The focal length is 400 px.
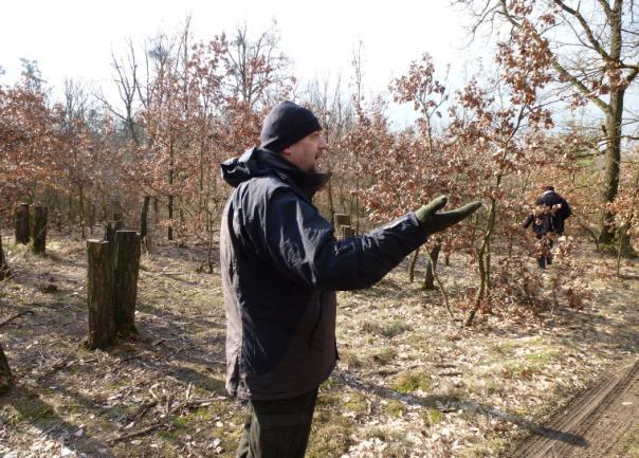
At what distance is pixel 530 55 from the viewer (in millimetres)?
4918

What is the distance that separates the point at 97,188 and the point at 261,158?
16.3m

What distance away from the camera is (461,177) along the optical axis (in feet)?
22.2

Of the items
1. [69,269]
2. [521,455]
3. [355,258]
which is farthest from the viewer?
[69,269]

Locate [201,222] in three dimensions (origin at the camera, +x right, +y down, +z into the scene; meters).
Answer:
(-3.63, -0.20, 12.41)

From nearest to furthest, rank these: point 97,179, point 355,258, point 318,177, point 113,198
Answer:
1. point 355,258
2. point 318,177
3. point 97,179
4. point 113,198

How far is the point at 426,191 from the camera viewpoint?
5.74 metres

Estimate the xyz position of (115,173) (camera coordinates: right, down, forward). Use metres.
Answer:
(-8.01, -2.16, 15.86)

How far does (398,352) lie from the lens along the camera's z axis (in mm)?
5500

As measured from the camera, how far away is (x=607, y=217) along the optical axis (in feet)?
41.1

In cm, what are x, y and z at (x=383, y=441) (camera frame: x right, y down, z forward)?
(55, 183, 347)

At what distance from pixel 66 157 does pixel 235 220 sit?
1397 cm

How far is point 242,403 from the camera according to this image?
405 cm

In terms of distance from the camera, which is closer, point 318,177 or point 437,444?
point 318,177

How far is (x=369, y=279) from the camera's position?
145 centimetres

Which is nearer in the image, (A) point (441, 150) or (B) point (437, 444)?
(B) point (437, 444)

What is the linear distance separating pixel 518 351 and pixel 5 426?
5.74 m

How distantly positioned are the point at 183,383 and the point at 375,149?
20.5 ft

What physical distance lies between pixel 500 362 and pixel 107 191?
1729 cm

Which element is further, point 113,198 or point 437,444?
point 113,198

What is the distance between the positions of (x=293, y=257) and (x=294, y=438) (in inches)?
40.0

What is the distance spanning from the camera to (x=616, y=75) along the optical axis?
547 centimetres

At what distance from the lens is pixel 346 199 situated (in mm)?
20125
